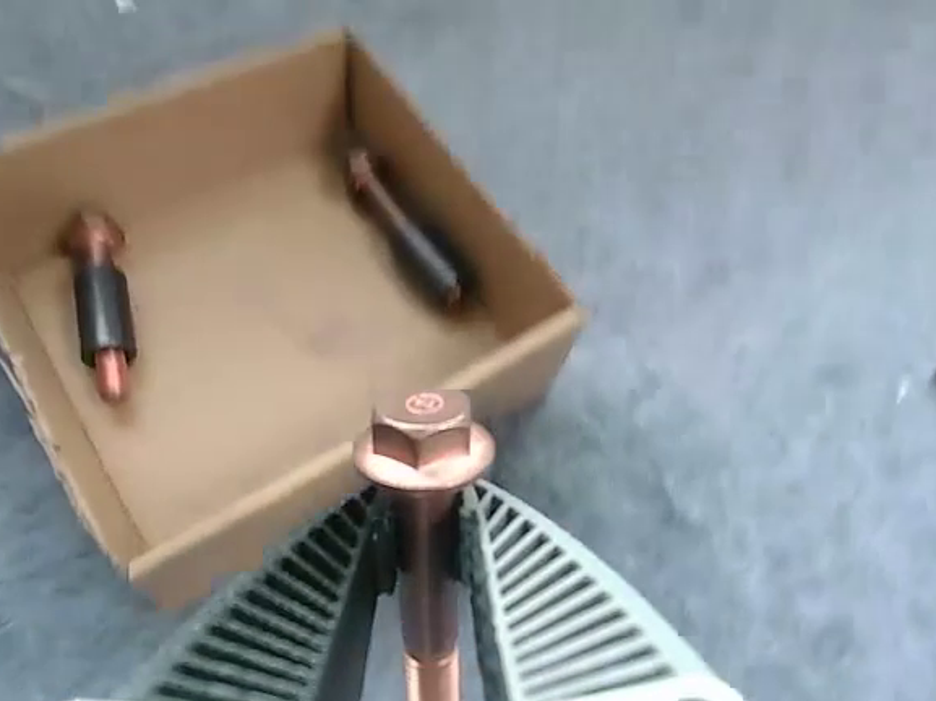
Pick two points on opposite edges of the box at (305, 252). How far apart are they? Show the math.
Physical span ≈ 15.9 cm
Opposite edges: (26, 405), (460, 168)
Span in the image = sqrt((460 - 26)^2 + (405 - 168)^2) = 494 px
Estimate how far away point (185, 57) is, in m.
0.34
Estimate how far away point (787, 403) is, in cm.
28.5
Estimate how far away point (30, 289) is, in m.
0.27
